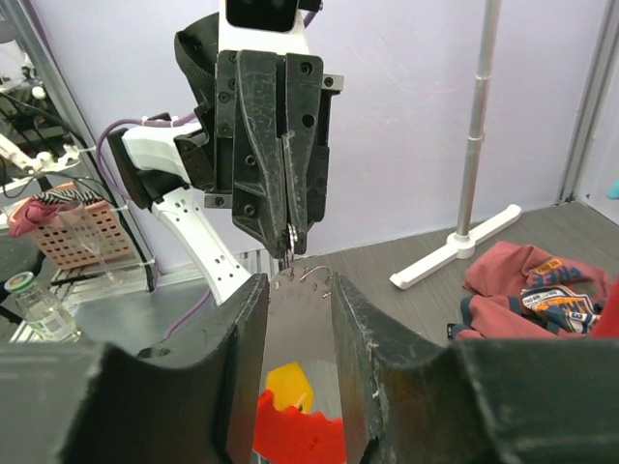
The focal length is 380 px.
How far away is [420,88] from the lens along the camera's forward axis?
2.453 feet

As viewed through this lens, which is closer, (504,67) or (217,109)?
(217,109)

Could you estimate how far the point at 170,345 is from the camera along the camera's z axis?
0.079 metres

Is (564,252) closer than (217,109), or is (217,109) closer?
(217,109)

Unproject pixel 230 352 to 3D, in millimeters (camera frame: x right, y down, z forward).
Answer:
(-15, 24, 77)

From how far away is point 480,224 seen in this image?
873 millimetres

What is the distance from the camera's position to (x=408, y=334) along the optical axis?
85 millimetres

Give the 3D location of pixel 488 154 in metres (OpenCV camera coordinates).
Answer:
(0.413, -0.184, 0.845)

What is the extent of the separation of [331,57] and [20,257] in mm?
1325

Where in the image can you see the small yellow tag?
(287, 383)

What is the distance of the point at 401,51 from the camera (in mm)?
706

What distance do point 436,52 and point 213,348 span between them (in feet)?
2.576

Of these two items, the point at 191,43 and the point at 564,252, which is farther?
the point at 564,252

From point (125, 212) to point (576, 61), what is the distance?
3.170ft

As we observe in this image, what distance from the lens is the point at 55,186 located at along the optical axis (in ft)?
2.331

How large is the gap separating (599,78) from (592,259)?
0.365 metres

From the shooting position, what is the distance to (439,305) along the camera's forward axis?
68.9 cm

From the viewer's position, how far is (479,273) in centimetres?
66.2
